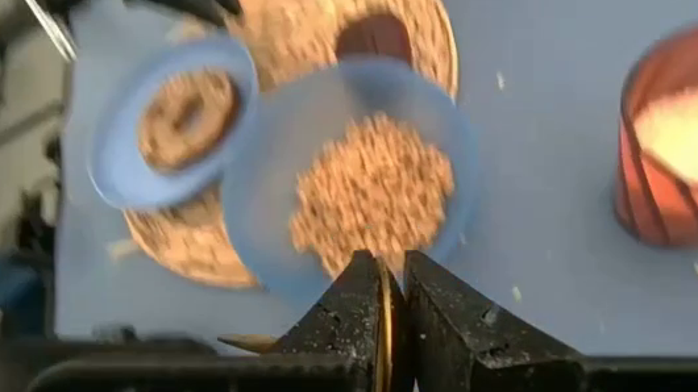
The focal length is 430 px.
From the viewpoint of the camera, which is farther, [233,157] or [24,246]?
[24,246]

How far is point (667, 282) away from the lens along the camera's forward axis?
9.65 inches

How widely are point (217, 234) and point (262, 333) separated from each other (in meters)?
0.10

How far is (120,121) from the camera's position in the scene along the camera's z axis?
0.44 meters

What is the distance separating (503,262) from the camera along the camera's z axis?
0.28 metres

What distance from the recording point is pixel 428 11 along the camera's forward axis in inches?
15.02

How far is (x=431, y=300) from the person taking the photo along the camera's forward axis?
76 millimetres

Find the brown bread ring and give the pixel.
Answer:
[183,112]

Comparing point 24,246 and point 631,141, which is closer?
point 631,141

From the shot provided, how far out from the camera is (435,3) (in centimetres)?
38.2

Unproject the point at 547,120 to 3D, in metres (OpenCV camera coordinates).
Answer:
(0.144, -0.055, 0.310)

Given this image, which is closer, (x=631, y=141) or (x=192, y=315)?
(x=631, y=141)

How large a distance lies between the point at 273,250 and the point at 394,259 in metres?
0.09

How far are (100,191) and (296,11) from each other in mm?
265

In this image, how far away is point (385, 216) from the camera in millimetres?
293

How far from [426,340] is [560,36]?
332mm

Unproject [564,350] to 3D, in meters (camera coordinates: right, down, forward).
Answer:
(0.030, 0.022, 0.059)

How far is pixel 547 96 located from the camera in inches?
12.49
